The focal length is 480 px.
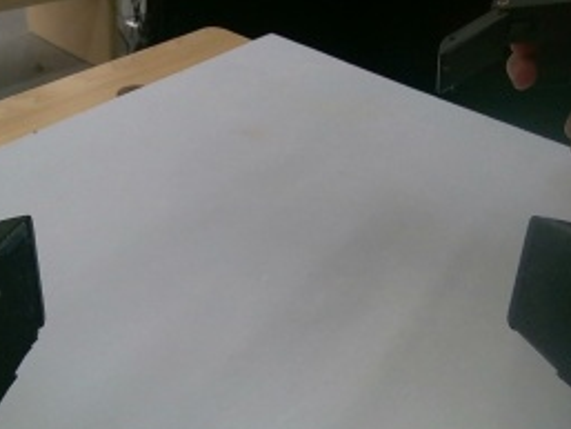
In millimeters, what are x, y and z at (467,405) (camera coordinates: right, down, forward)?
(106, 112, 294)

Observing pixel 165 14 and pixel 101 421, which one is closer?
pixel 101 421

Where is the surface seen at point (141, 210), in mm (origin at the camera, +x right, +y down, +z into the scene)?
(-113, -4, 366)

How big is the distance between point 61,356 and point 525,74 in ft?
0.959

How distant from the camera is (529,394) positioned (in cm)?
31.0

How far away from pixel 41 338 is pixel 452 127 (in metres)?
0.473

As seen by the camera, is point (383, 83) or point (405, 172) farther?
point (383, 83)

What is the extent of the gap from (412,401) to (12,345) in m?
0.258

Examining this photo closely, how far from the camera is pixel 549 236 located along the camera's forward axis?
8.9 cm

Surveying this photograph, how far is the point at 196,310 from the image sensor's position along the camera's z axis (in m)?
0.305

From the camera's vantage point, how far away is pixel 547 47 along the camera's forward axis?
0.254 m

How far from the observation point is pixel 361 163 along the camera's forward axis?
476 mm

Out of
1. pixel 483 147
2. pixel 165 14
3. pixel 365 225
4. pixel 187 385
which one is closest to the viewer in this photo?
pixel 187 385

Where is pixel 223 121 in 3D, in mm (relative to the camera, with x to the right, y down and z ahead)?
(-64, -95, 488)

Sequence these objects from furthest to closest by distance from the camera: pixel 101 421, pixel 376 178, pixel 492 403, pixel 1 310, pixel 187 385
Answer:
pixel 376 178 > pixel 492 403 > pixel 187 385 > pixel 101 421 > pixel 1 310

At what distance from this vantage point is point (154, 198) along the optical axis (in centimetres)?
37.9

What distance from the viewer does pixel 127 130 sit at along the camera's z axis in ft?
1.460

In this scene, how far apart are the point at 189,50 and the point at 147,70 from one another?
0.088 metres

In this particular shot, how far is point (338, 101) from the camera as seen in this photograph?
1.855ft

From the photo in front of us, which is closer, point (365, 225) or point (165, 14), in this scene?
point (365, 225)

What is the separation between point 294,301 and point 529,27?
201 mm

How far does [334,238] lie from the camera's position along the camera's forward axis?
1.265 feet

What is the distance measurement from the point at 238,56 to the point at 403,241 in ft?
1.110
